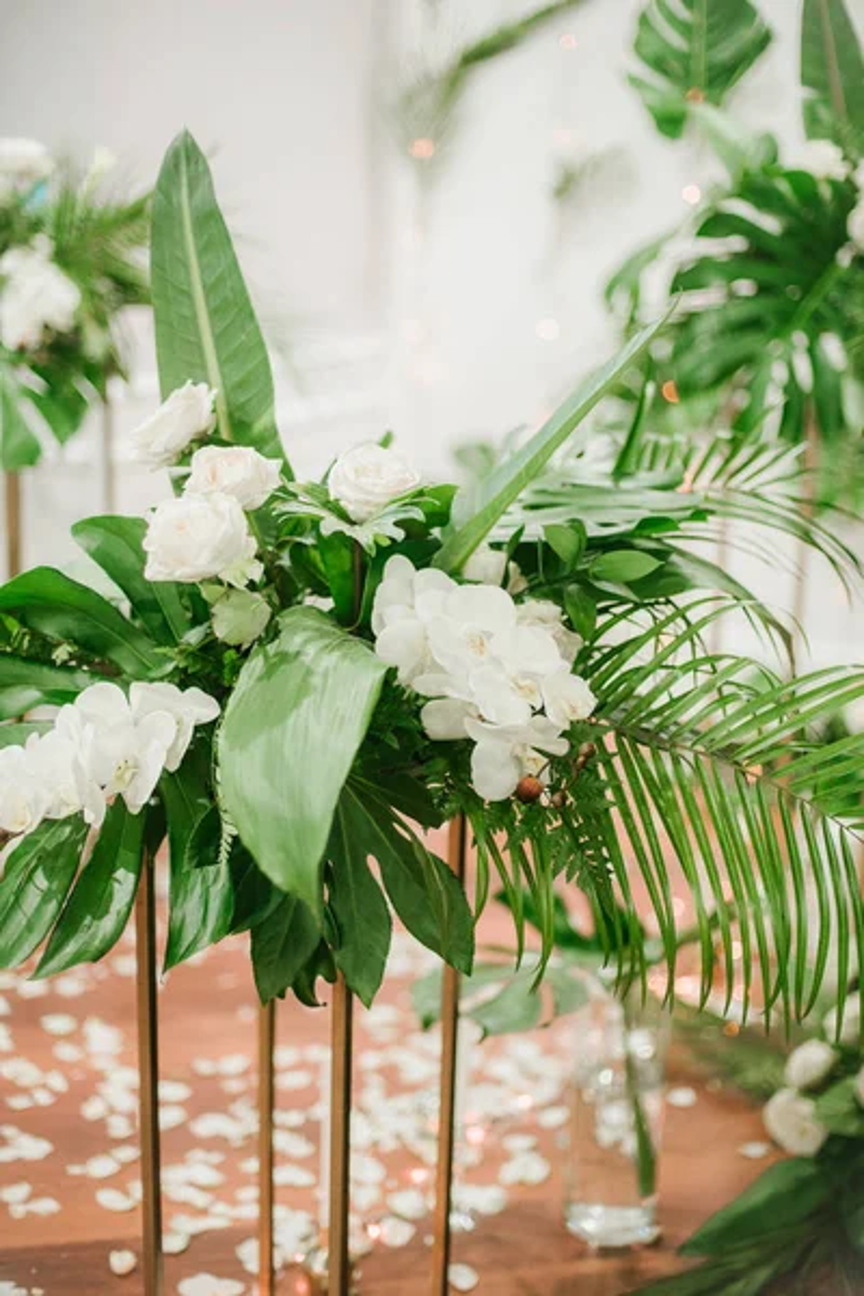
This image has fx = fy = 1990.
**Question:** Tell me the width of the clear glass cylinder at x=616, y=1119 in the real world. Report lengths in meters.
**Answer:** 0.09

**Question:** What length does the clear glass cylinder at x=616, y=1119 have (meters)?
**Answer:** 0.25

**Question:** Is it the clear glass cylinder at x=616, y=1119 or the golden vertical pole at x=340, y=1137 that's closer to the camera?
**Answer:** golden vertical pole

